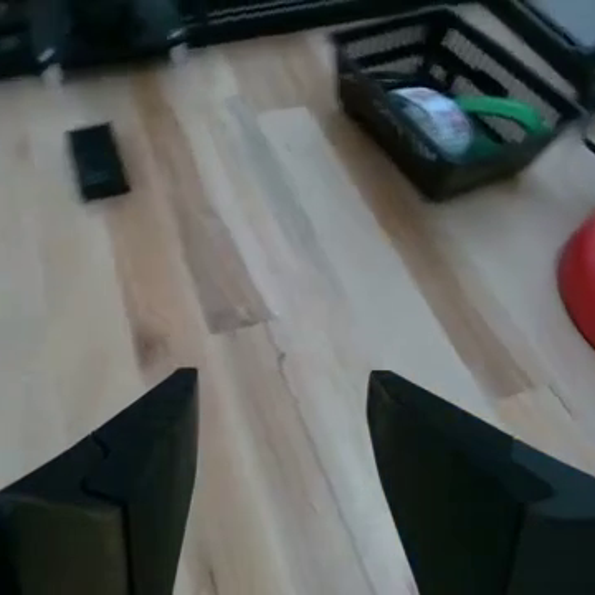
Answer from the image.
The arm's lateral step to align the jaws with the silvery clip is 11.1 cm to the right.
The arm's lateral step to align the jaws with the small black block is 10.6 cm to the left.
The arm's lateral step to align the jaws with the green cylinder is 17.4 cm to the right.
For the fingertips to be even with the silvery clip, the arm must advance 26.7 cm.
In this camera frame, the fingers aim at the silvery clip once they move up.
In the gripper's frame, the green cylinder sits relative to its pointing line, up or down, at 4.9 cm up.
Along the gripper's pointing direction, the small black block lies ahead of the fingertips by 28.4 cm.
